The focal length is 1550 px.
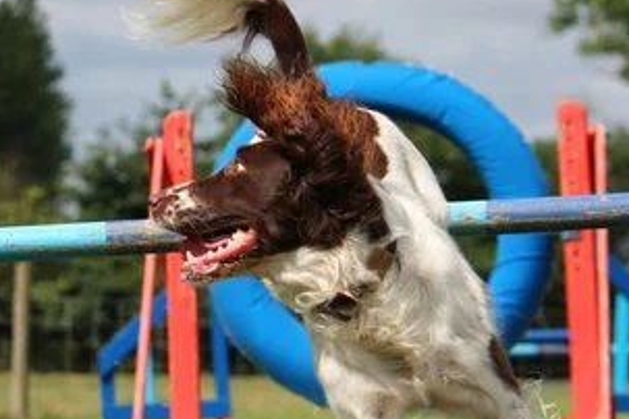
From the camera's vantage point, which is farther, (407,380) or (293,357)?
(293,357)

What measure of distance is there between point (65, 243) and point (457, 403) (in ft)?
3.66

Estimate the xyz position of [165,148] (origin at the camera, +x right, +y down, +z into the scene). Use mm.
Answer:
(-687, -282, 7091)

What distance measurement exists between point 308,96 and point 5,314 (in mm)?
16208

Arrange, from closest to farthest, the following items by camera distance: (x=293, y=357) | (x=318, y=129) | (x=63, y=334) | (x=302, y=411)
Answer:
(x=318, y=129) < (x=293, y=357) < (x=302, y=411) < (x=63, y=334)

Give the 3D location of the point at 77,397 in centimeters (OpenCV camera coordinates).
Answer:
(-253, 201, 1648)

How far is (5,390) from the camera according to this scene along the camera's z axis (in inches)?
616

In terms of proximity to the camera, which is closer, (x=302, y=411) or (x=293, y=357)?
(x=293, y=357)

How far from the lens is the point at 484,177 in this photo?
674cm

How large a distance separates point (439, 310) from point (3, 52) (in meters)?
35.8

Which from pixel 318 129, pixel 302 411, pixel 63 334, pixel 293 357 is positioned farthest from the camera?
pixel 63 334

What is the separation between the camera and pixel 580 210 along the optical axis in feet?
13.6

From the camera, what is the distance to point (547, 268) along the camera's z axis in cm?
680

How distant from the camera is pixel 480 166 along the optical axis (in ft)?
22.1

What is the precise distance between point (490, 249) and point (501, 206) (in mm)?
18495

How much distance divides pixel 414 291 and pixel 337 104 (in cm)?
54

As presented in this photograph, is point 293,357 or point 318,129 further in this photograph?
point 293,357

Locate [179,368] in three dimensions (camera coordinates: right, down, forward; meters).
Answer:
(-0.64, 0.75, 7.34)

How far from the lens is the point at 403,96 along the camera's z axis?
6712 millimetres

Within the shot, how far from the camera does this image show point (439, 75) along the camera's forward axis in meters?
6.80

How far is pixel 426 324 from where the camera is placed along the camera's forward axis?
394 centimetres

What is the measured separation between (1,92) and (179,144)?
30.9 metres

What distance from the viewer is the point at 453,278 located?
4.03 m
